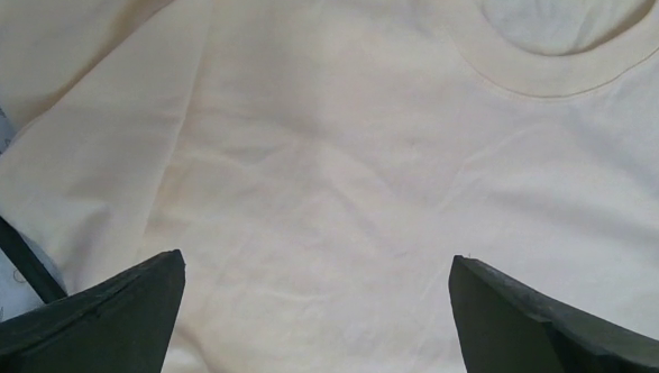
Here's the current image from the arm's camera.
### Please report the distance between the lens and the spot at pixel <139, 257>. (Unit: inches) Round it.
Somewhere near 10 inches.

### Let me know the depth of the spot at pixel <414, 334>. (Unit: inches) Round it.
I'd say 12 inches.

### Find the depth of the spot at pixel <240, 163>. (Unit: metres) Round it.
Around 0.26 metres.

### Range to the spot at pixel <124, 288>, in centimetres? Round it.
The spot at pixel <124, 288> sits about 11 centimetres away.

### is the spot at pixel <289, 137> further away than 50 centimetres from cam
no

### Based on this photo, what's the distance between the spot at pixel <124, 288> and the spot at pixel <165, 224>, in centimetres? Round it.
Roughly 15 centimetres in a straight line.

